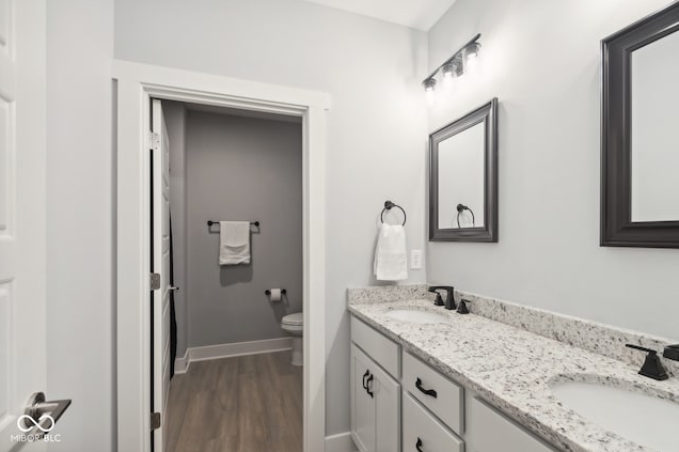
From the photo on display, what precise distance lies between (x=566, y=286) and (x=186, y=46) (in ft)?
6.63

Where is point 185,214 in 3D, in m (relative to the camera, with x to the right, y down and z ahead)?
(-1.48, -0.11, 3.02)

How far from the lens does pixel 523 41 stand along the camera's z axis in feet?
4.53

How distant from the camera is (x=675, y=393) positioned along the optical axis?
783mm

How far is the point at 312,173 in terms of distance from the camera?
5.77 feet

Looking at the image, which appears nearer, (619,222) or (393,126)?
(619,222)

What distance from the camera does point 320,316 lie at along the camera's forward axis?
1788mm

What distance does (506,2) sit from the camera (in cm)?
147

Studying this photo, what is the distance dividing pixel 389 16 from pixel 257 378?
2.91 m

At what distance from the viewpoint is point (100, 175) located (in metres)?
1.34

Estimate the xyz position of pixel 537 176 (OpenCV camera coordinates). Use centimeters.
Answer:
(82, -20, 131)

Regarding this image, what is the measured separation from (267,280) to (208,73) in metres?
2.26

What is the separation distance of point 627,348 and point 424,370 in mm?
620

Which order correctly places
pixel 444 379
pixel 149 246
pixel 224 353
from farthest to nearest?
pixel 224 353
pixel 149 246
pixel 444 379

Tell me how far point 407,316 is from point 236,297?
2103 millimetres

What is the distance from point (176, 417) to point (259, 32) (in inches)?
98.0

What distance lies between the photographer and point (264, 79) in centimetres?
171

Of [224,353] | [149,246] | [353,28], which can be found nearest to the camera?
[149,246]

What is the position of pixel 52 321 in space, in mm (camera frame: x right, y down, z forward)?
(-867, 287, 956)

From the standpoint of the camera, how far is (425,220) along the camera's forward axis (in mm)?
2026

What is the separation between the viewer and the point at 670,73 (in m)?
0.91

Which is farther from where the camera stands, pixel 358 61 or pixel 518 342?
pixel 358 61

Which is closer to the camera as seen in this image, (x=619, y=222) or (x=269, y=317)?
(x=619, y=222)
